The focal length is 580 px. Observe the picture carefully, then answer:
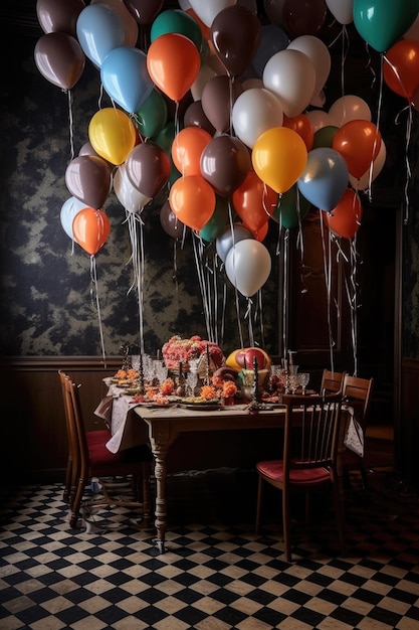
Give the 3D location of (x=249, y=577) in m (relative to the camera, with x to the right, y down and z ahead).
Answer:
(0.19, 1.26, 2.79)

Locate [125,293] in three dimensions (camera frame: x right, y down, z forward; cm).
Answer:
(-69, -18, 473)

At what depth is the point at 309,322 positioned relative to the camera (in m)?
6.07

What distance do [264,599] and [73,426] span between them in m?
1.56

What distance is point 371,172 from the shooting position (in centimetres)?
329

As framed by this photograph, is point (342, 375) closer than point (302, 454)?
No

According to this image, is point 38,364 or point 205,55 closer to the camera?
point 205,55

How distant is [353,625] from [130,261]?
3.17m

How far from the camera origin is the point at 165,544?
3.18 metres

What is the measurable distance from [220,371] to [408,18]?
2.14 meters

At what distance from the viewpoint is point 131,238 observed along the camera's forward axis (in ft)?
15.0

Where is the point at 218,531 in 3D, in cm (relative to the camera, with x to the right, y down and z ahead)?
(5, 127, 339)

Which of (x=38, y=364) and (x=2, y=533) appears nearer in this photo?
(x=2, y=533)

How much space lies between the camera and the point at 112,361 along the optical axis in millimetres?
4676

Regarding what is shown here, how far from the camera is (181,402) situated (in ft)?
11.0

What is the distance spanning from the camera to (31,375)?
4.52 m

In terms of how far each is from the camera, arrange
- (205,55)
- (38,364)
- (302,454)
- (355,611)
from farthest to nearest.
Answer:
(38,364), (205,55), (302,454), (355,611)

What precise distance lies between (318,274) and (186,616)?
4282 mm

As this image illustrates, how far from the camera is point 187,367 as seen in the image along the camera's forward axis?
3.82 metres

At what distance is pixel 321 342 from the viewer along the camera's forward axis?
6.05 meters

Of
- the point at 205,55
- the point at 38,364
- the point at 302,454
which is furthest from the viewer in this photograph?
the point at 38,364

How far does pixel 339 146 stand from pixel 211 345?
1.49m

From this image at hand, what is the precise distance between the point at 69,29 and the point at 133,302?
2118 mm
